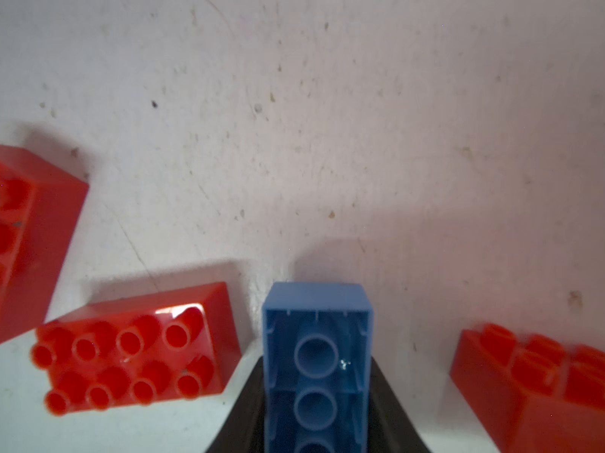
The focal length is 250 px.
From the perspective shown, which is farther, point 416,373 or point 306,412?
point 416,373

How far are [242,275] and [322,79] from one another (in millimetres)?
74

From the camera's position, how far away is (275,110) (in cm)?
9.2

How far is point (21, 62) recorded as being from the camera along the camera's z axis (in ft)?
0.328

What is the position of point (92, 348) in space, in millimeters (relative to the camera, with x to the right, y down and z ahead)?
(-74, 40, 92)

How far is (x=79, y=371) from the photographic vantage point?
0.095 metres

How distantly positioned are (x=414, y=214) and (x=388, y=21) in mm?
62

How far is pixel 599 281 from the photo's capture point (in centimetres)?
8.7

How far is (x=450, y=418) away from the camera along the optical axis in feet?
0.326

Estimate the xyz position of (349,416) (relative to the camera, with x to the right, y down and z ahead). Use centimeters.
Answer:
(1.5, 5.6, 8.0)

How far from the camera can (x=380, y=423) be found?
0.214 feet

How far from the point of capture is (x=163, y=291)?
105 millimetres

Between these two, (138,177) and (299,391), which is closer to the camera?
(299,391)

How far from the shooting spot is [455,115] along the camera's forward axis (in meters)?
0.086

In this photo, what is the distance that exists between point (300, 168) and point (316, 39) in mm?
41

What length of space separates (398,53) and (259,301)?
0.099 meters

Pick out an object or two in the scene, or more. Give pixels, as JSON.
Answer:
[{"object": "blue lego", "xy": [316, 310]}]
